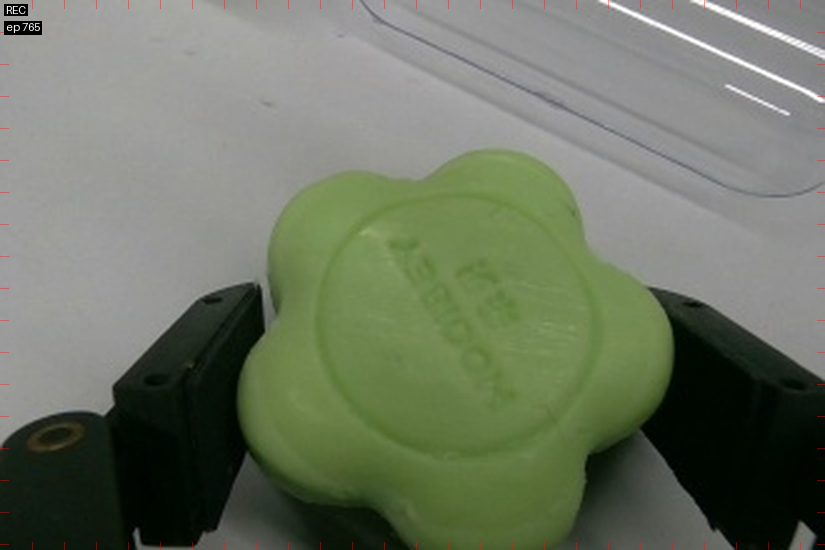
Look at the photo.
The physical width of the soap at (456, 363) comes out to 5.1 cm.
